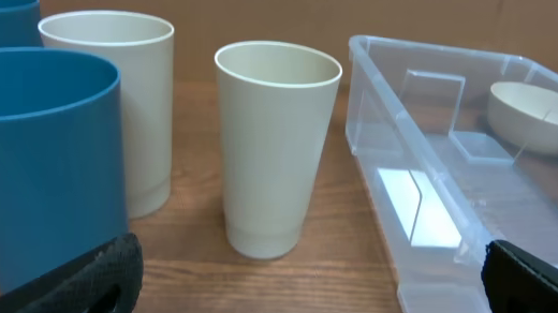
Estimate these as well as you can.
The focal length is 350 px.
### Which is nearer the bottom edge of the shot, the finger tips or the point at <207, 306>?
the point at <207, 306>

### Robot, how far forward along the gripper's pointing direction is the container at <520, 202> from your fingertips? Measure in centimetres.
26.9 cm

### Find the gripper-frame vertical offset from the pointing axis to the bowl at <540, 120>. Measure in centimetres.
down by 11.1 cm

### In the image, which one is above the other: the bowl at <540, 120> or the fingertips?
the bowl at <540, 120>

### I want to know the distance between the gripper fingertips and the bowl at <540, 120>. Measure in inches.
17.6 in

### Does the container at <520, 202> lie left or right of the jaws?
right

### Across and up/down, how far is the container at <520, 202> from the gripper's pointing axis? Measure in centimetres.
right by 25.0 cm, then down by 19.4 cm

